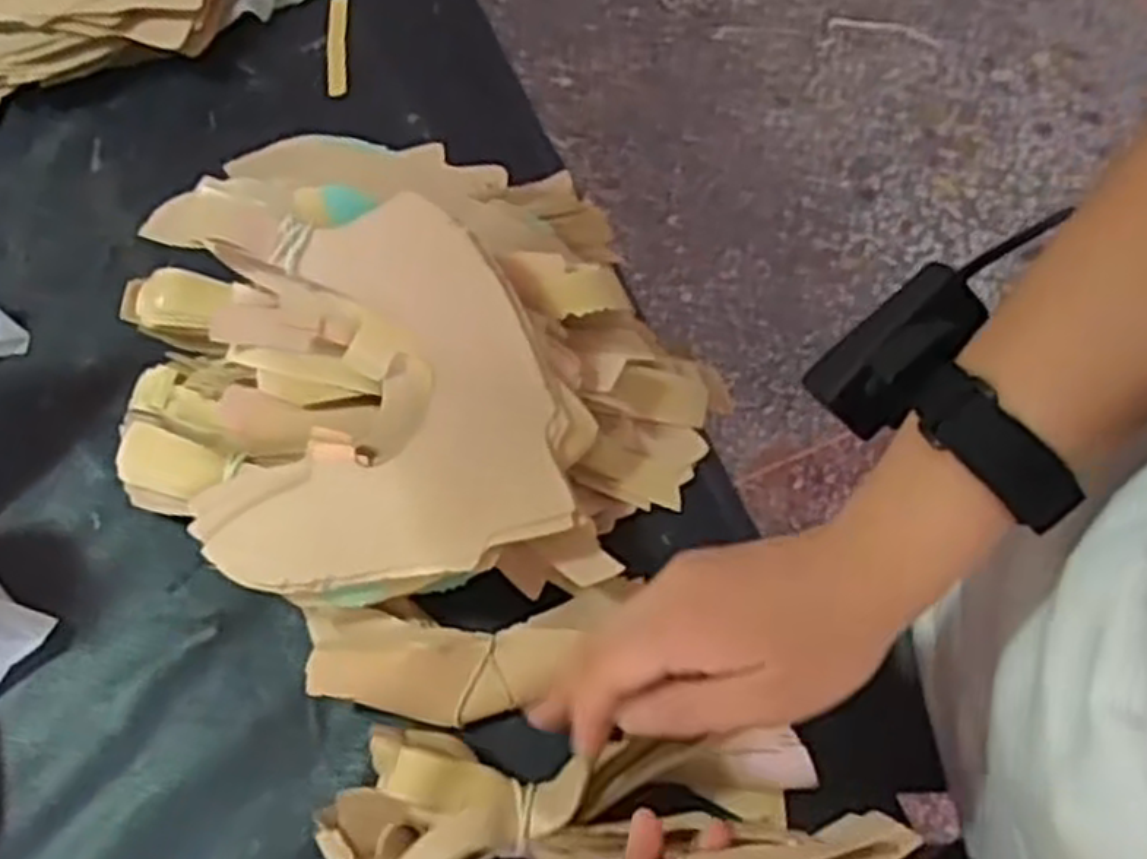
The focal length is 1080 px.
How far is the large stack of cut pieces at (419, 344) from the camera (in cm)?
50.7
